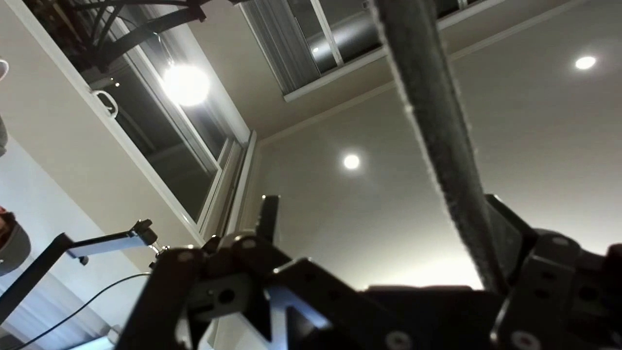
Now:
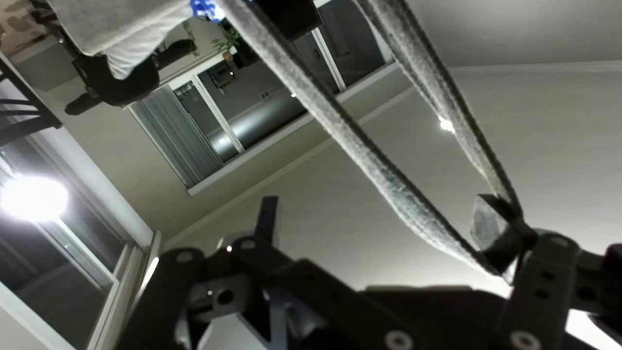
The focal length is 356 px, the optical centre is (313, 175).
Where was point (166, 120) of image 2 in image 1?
[272, 21]
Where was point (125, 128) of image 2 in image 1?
[235, 26]
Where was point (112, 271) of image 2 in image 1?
[217, 159]
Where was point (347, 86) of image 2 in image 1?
[468, 3]
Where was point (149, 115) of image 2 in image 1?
[257, 15]
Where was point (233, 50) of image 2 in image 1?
out of view
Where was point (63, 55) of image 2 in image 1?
out of view
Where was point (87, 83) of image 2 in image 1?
out of view
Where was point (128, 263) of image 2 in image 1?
[228, 154]
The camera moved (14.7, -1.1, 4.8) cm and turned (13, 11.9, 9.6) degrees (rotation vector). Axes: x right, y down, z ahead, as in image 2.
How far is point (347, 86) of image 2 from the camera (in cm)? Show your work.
Match in image 1: (468, 3)
Lens distortion: small
Without the rotation = (468, 3) rotated by (-13, -11.9, -9.6) degrees = (358, 86)
Parallax in x = 358 - 347 = 11 px
Pixels from centre = 358 - 313 = 45 px
Depth = (focal length · move right - pixels from centre · move ahead) / parallax = (356 · 14.7 - 45 · 4.8) / 11 = (5233.2 - 216) / 11 = 5017.2 / 11 = 456.1 cm
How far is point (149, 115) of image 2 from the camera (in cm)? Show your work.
Match in image 1: (257, 15)
Lens distortion: small
Without the rotation = (257, 15) rotated by (-13, -11.9, -9.6) degrees = (165, 115)
Parallax in x = 165 - 149 = 16 px
Pixels from centre = 165 - 313 = -148 px
Depth = (focal length · move right - pixels from centre · move ahead) / parallax = (356 · 14.7 - (-148) · 4.8) / 16 = (5233.2 - (-710.4)) / 16 = 5943.6 / 16 = 371.5 cm
